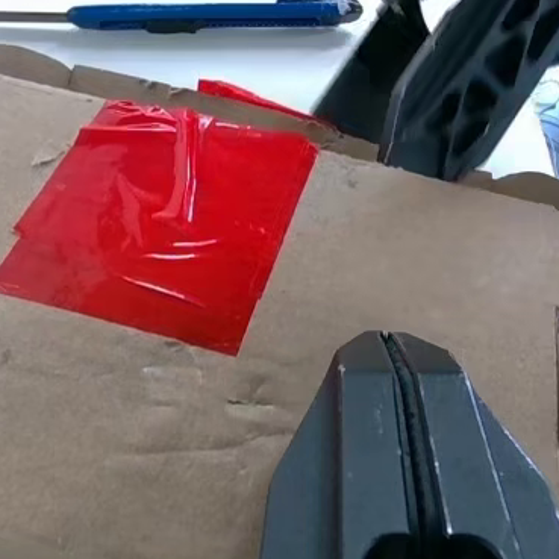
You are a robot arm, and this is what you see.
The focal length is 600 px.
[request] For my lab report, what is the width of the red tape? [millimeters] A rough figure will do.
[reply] That'd be about 50 millimetres.
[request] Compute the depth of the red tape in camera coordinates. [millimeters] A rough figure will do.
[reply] It's 117 millimetres away.
